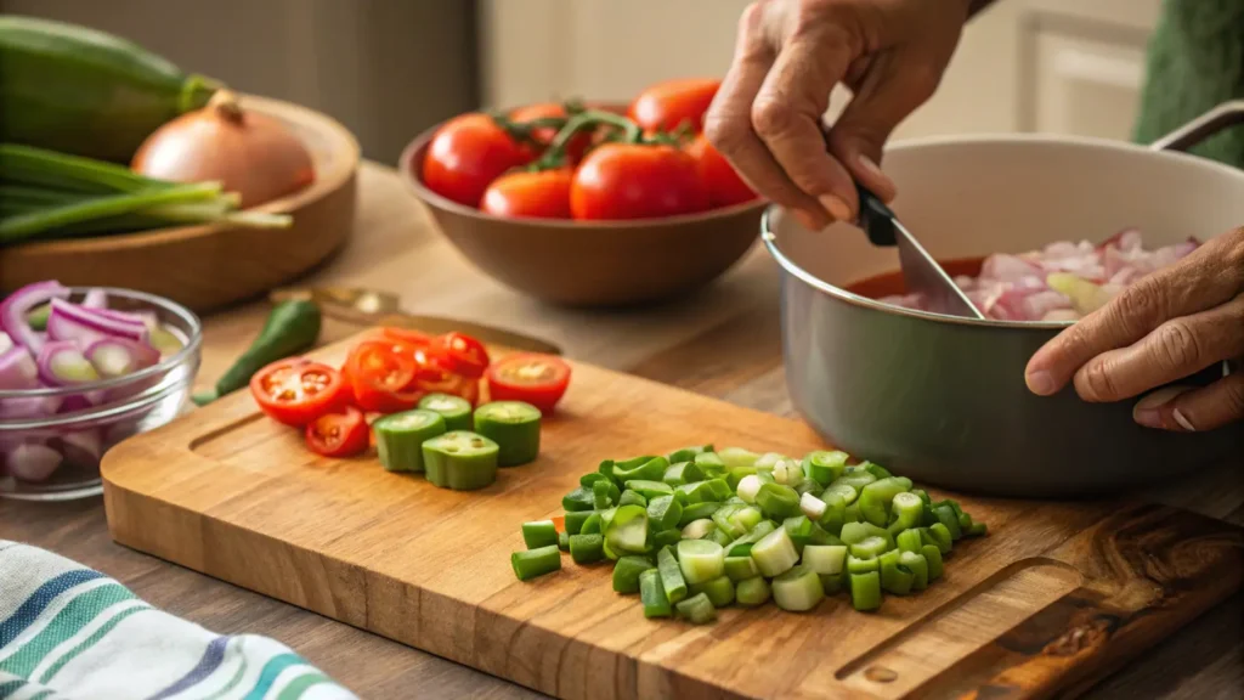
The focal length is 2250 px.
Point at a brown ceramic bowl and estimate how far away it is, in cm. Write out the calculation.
Location: (592, 247)
Edge pixels: (441, 230), (734, 261)
Apparent size = sqrt((734 - 441)**2 + (261 - 230)**2) = 295 px
Actual size ~ 16.9 cm
Depth = focal length * actual size / apparent size = 2250 * 16.9 / 295 = 128.9 cm
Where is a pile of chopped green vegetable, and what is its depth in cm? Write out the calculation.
Location: (748, 531)
Edge pixels: (525, 531), (984, 531)
Apparent size = 984 - 525 = 459 px
Actual size ~ 20.7 cm
Depth = focal length * actual size / apparent size = 2250 * 20.7 / 459 = 101.5 cm
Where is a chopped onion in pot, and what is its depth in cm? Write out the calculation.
Location: (1057, 278)
Edge pixels: (881, 300), (1199, 243)
Apparent size = sqrt((1199 - 881)**2 + (300 - 243)**2) = 323 px
Actual size ~ 16.4 cm
Depth = focal length * actual size / apparent size = 2250 * 16.4 / 323 = 114.2 cm
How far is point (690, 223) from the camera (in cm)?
126.9
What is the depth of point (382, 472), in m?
1.11
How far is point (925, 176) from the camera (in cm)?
122.7
